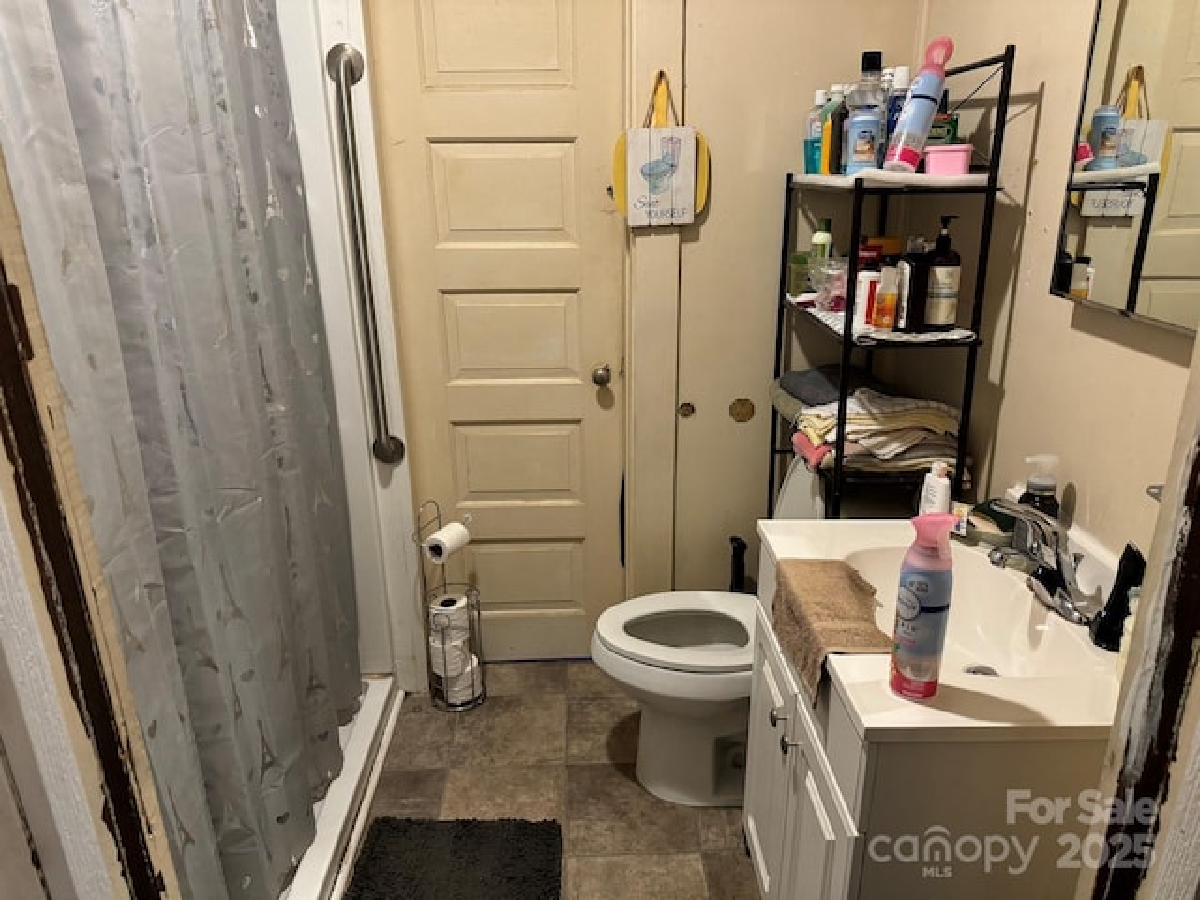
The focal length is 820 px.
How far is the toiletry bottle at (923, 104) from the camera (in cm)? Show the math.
Edge pixels: (942, 36), (898, 171)
Physical span ~ 26.4 cm
Span in the image = sqrt((942 - 898)**2 + (171 - 36)**2) = 142 px
Depth = focal length * physical span / span in the image = 820 * 26.4 / 142 = 152.5 cm
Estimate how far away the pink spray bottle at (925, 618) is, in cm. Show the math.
Edge pixels: (932, 513), (914, 701)
Physical span ~ 22.9 cm
Span in the image = sqrt((932 - 914)**2 + (701 - 513)**2) = 189 px
Depth = focal length * physical span / span in the image = 820 * 22.9 / 189 = 99.4 cm
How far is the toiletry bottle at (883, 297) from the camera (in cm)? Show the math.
Edge pixels: (890, 265), (880, 330)
Physical span ~ 12.7 cm
Span in the image = sqrt((890 - 880)**2 + (330 - 265)**2) = 66 px
Depth = focal length * physical span / span in the image = 820 * 12.7 / 66 = 157.8 cm
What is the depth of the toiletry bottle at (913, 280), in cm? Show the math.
Edge pixels: (914, 239), (912, 332)
Physical span ~ 17.6 cm
Span in the image = sqrt((914 - 912)**2 + (332 - 239)**2) = 93 px
Depth = focal length * physical span / span in the image = 820 * 17.6 / 93 = 155.2 cm
